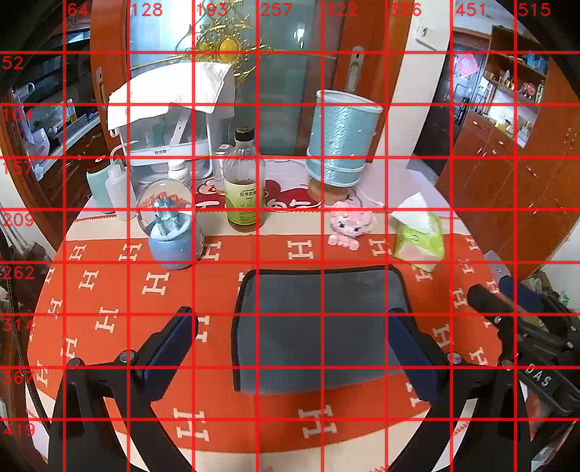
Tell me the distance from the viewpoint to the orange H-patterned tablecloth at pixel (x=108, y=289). 12.3 in
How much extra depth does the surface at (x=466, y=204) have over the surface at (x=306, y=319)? 48.6 in
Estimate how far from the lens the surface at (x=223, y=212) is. 18.3 in
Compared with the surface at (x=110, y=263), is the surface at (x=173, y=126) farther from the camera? Yes
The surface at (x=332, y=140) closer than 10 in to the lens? No
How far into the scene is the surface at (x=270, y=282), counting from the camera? 13.9 in
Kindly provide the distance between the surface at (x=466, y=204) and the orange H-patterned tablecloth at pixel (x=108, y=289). 94.2 in
